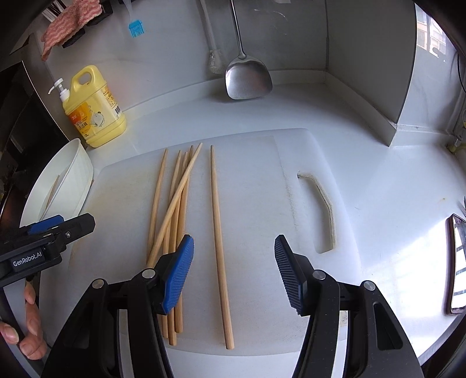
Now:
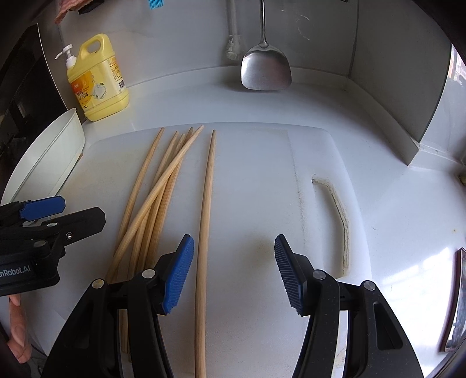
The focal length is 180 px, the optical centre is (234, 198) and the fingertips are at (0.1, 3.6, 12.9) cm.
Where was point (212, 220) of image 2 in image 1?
[222, 222]
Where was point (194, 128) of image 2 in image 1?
[195, 146]
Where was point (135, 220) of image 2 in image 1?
[161, 230]
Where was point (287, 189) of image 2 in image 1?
[278, 187]
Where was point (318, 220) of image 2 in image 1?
[306, 208]
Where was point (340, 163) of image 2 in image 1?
[321, 157]
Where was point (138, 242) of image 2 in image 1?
[166, 247]
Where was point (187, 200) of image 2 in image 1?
[199, 208]
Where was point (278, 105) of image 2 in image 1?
[263, 112]
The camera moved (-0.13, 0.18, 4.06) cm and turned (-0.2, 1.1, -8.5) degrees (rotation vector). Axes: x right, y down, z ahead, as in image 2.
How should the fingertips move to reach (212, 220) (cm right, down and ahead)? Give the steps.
In image 1: (222, 222)
Lens distortion: small
With the camera's turn undone = (222, 222) rotated by (0.2, -1.1, 8.5) degrees = (215, 219)
Disparity in x = 215 - 212 = 3 px, too small to triangulate
Estimated depth ≈ 14.2 cm
Right of the camera = (x - centre x) × depth / focal length = (212 - 234) × 14.2 / 180 = -1.7 cm
Down from the camera = (y - centre y) × depth / focal length = (220 - 198) × 14.2 / 180 = 1.7 cm
From the fingertips = (right, down, depth) - fingertips = (-1.7, 1.7, 14.2) - (0.1, 3.6, 12.9) = (-1.8, -1.9, 1.3) cm
Between the fingers? no
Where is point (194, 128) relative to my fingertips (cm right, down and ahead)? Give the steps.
In image 1: (195, 146)
Lens distortion: too large to triangulate
Estimated depth ≈ 21.7 cm
Right of the camera ≈ -5.1 cm
Down from the camera ≈ -9.0 cm
From the fingertips = (right, down, depth) - fingertips = (-5.1, -9.0, 21.7) - (0.1, 3.6, 12.9) = (-5.2, -12.6, 8.8) cm
Between the fingers? no
